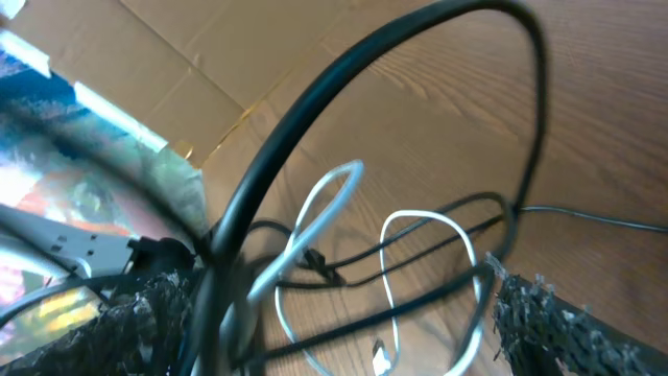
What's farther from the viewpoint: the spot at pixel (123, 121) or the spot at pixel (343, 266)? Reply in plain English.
Comparing how far the spot at pixel (123, 121) and the spot at pixel (343, 266) are from the camera, the farther is the spot at pixel (123, 121).

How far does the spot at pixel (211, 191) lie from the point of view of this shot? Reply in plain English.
From the lens, the spot at pixel (211, 191) is about 31.3 inches away.

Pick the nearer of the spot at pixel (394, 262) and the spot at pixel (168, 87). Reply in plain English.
For the spot at pixel (394, 262) versus the spot at pixel (168, 87), closer to the camera is the spot at pixel (394, 262).

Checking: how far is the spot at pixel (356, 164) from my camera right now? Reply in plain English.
In this image, the depth of the spot at pixel (356, 164) is roughly 19.7 inches.

